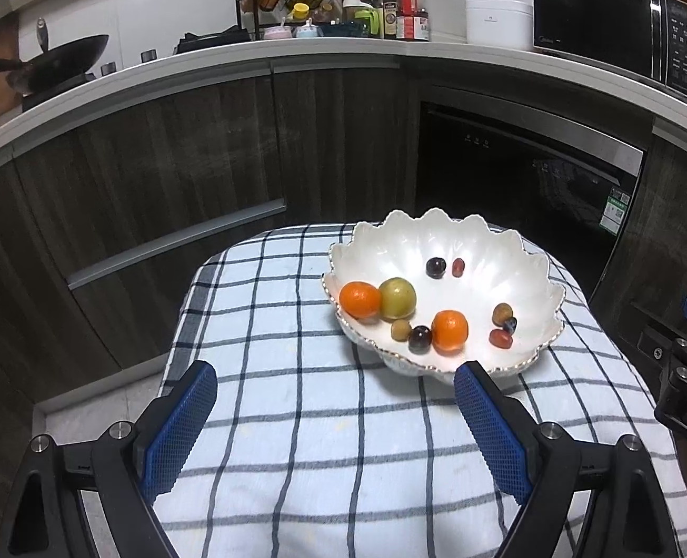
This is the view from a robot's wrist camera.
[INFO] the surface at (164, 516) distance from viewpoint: 19.1 cm.
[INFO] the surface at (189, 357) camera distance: 33.5 cm.
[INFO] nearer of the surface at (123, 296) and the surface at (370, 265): The surface at (370, 265).
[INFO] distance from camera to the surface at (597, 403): 26.0 cm.
